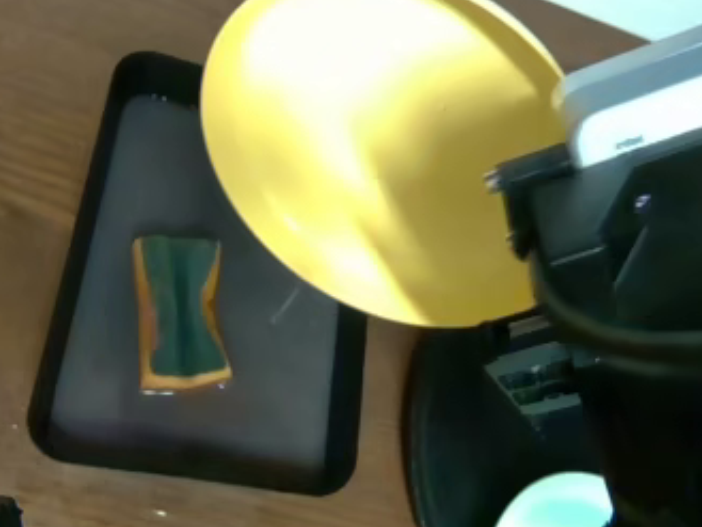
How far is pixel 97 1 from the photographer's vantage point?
0.51 m

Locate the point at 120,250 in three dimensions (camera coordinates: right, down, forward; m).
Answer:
(-0.150, -0.008, 0.446)

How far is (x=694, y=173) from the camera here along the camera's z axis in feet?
0.47

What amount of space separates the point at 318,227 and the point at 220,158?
0.06 meters

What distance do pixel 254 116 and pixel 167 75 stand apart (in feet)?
0.62

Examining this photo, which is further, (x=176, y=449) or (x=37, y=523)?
(x=176, y=449)

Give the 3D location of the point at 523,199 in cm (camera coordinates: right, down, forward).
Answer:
(3.7, -1.4, 15.4)

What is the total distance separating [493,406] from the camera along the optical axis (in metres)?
0.50

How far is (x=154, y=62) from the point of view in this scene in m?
0.46

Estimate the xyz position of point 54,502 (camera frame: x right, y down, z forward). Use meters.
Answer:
(-0.169, 0.136, 0.381)

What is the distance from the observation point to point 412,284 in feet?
1.08

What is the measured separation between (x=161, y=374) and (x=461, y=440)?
209mm

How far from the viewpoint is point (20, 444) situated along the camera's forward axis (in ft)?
1.26

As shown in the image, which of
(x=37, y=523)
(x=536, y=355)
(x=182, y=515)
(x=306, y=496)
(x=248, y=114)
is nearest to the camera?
(x=536, y=355)

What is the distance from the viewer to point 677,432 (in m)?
0.18

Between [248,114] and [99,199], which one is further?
[99,199]

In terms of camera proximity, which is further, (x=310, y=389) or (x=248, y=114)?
(x=310, y=389)

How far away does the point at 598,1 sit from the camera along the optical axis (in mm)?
670

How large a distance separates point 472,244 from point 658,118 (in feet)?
0.56

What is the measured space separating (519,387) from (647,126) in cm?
11.0

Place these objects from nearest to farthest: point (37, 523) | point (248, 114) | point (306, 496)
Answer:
point (248, 114) → point (37, 523) → point (306, 496)

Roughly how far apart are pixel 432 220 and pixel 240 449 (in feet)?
0.67

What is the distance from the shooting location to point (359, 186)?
324mm
